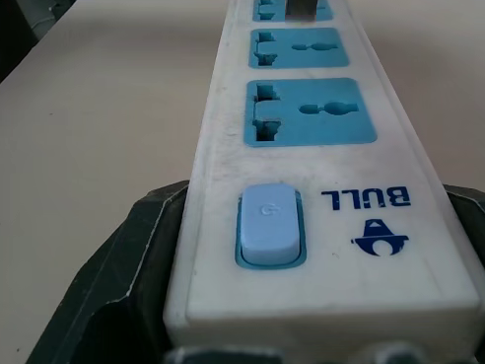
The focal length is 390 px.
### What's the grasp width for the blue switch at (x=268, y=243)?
0.011 m.

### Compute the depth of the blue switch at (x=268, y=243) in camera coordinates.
0.068 m.

